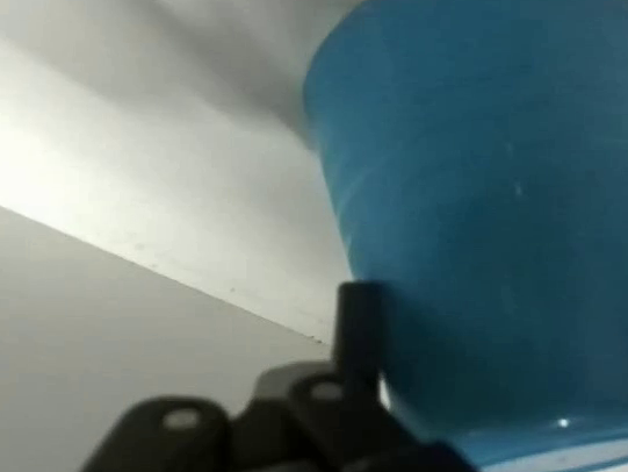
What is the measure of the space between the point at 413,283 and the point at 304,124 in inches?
3.04

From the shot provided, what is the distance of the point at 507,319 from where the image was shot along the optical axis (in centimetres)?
14.0

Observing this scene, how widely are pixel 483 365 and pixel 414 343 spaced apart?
0.01 metres

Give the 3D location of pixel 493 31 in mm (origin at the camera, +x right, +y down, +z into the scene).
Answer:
(32, -36, 152)

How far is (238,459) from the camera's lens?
0.12m

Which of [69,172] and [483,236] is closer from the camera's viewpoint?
[483,236]

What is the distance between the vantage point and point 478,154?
0.15 m

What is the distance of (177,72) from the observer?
189mm

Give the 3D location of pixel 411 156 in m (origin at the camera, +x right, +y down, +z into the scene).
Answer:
(0.018, -0.014, 0.155)

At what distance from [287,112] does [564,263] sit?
0.298 ft

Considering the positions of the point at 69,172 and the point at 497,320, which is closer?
the point at 497,320

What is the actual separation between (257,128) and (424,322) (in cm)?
8.6

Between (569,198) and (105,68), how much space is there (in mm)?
99

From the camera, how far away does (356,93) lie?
167 millimetres

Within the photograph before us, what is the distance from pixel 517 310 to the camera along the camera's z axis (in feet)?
0.46

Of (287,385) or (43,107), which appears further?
(43,107)

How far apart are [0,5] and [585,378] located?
0.400 ft

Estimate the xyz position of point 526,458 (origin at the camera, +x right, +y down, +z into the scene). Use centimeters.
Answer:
(3.6, 3.8, 14.1)

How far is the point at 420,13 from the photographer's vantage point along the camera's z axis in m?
0.16

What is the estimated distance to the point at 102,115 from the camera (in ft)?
0.66

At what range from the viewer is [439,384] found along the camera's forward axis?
0.471 ft
